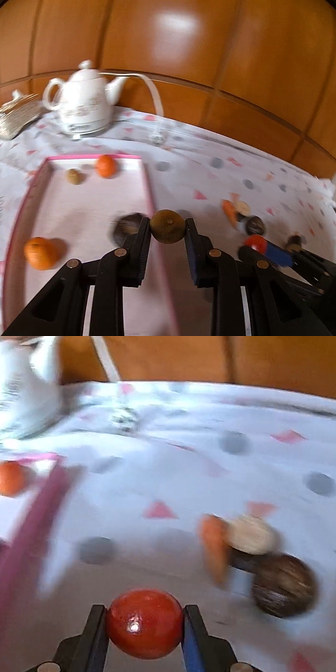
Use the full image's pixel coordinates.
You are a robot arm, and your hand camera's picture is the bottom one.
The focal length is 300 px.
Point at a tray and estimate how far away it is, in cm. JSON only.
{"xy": [34, 529], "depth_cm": 23.6}
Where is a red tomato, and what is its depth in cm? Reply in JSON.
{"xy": [144, 623], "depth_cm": 10.4}
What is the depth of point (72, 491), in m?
0.28
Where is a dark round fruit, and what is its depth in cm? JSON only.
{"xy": [284, 585], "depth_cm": 15.9}
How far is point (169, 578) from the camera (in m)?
0.20
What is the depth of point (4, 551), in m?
0.20
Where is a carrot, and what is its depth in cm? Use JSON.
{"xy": [215, 547], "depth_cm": 19.9}
